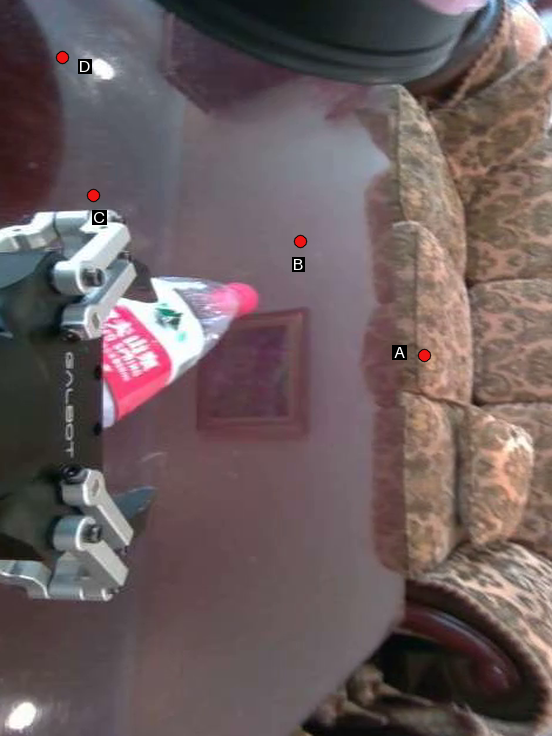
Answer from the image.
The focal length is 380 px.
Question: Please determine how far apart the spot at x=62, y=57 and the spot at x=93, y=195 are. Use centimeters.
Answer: 10.8 centimeters

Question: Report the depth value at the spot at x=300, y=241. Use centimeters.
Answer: 56.3 centimeters

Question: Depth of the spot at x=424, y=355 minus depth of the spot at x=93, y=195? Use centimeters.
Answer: 83.1 centimeters

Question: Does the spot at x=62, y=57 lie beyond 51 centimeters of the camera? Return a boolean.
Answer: false

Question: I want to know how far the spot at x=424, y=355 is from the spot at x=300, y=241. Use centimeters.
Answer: 67.4 centimeters

